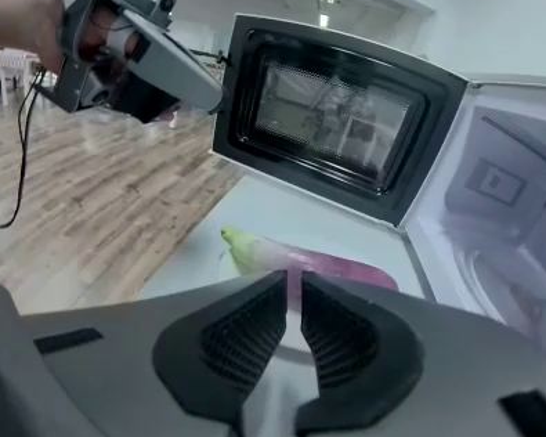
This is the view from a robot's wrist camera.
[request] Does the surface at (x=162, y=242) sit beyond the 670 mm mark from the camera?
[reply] Yes.
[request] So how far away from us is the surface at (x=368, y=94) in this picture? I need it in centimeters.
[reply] Around 23.5 cm.
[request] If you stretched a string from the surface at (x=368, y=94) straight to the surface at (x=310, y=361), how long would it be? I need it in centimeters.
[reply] Around 31.0 cm.
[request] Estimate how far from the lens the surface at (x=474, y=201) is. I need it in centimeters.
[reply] Around 25.9 cm.
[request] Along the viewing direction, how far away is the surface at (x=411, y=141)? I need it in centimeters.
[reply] Around 23.8 cm.
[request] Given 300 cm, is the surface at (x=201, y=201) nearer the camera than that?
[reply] Yes.
